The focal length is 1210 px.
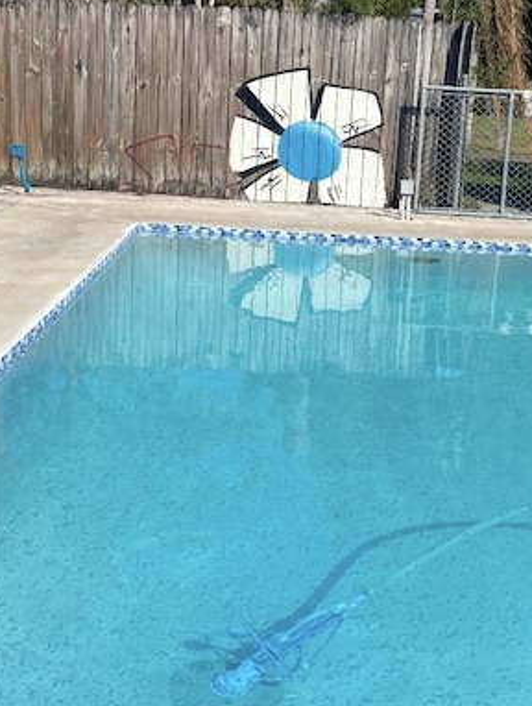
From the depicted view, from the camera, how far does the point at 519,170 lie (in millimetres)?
15748

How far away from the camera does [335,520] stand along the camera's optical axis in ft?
17.7

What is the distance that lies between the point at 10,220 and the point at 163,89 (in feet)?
9.12

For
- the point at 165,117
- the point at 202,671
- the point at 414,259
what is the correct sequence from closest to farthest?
the point at 202,671 < the point at 414,259 < the point at 165,117

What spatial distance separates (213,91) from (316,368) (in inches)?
250

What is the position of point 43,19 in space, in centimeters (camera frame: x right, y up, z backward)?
(-243, 365, -1316)

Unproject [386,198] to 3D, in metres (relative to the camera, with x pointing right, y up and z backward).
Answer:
(1.37, 1.74, -13.49)

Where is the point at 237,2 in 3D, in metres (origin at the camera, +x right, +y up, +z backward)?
(-0.42, 5.10, -17.36)

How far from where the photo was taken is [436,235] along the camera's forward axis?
1177 centimetres

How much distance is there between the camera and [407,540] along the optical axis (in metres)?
5.21

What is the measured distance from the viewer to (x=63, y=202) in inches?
502

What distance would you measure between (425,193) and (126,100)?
348 centimetres

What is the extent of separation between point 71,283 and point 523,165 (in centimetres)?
895

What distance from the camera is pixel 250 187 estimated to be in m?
13.6

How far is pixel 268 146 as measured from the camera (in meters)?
13.4

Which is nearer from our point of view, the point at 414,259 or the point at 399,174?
the point at 414,259

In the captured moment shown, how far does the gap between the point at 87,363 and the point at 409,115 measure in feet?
22.3

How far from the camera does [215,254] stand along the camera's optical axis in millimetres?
11105

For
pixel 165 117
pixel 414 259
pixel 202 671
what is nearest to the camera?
pixel 202 671

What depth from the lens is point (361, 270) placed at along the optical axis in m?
10.7

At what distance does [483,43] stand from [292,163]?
379 cm

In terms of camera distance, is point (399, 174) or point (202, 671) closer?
point (202, 671)
